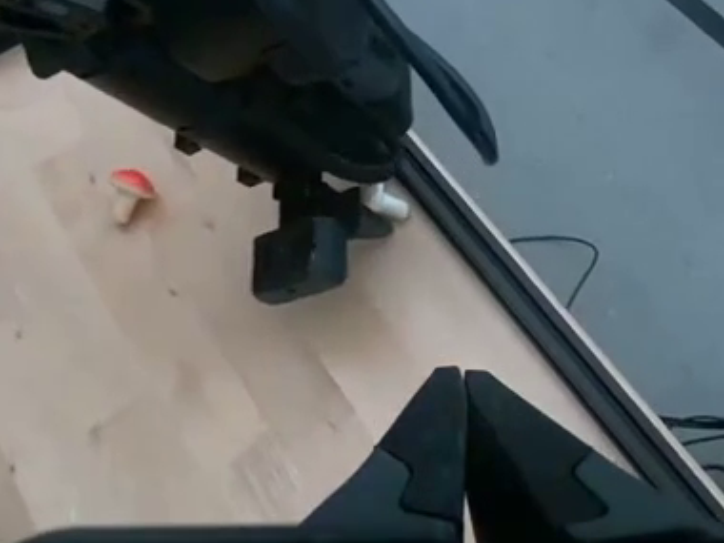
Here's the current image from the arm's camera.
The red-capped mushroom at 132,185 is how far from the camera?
It's about 429 mm away.

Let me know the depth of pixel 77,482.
Depth: 372 mm.

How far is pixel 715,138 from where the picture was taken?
1398 mm.

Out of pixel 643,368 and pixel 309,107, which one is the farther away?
pixel 643,368

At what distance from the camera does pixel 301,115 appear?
The depth is 308 mm.

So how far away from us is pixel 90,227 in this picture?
It's roughly 440 mm from the lens.

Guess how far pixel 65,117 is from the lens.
Pixel 65,117 sits about 480 mm away.

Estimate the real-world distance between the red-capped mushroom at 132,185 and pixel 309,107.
I get 178 mm.

